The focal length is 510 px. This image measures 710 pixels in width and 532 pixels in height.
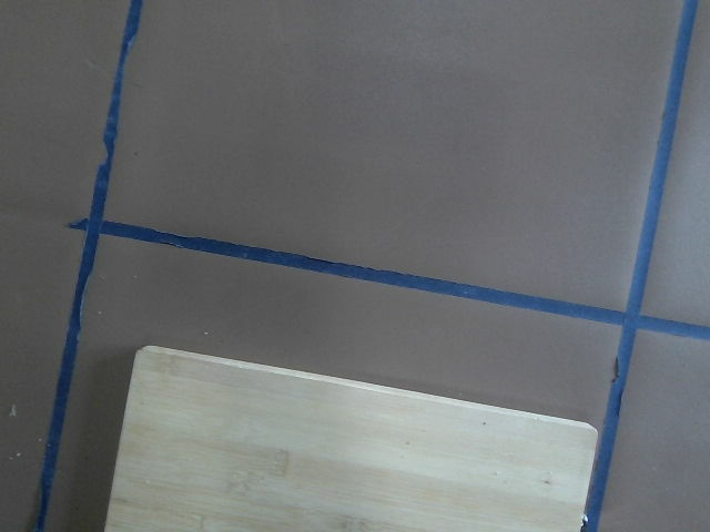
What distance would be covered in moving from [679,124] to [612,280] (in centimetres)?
12.7

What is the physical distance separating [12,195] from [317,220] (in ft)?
0.748

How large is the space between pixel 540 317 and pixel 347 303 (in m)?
0.144

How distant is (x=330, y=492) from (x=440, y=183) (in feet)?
0.784

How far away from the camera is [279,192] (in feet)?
1.252

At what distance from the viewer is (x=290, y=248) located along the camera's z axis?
38.2 centimetres

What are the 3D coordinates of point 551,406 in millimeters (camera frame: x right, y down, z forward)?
(146, 106, 382)

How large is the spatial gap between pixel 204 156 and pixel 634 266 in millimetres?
330

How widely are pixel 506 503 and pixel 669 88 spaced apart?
0.329 m

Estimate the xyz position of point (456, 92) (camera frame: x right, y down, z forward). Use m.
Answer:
(0.074, -0.128, 0.382)

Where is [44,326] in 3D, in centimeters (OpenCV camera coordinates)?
(-23.2, 4.6, 38.1)

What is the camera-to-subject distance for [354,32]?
0.382 meters

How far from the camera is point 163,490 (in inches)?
14.39

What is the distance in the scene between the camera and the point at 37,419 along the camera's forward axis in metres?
0.380

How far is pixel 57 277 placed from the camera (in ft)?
1.250

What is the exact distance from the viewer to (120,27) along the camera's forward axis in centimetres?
38.2

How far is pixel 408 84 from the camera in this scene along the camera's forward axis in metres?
0.382

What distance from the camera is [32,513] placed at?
378mm
